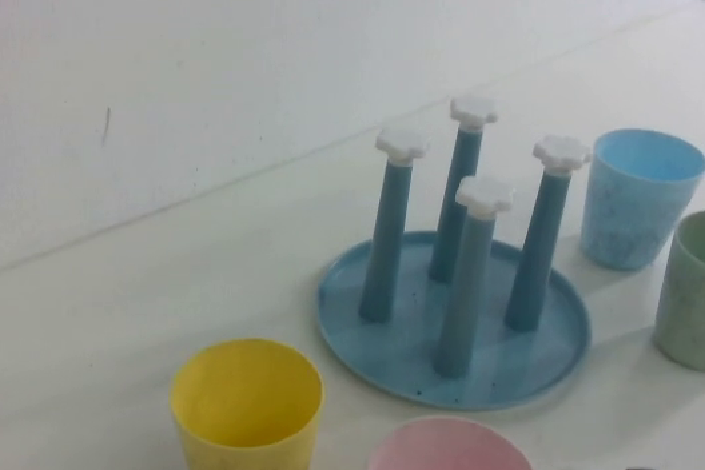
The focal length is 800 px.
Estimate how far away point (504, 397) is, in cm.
51.8
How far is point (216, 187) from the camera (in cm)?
71.5
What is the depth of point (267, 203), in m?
0.707
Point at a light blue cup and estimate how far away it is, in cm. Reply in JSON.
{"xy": [645, 170], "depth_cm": 62.2}
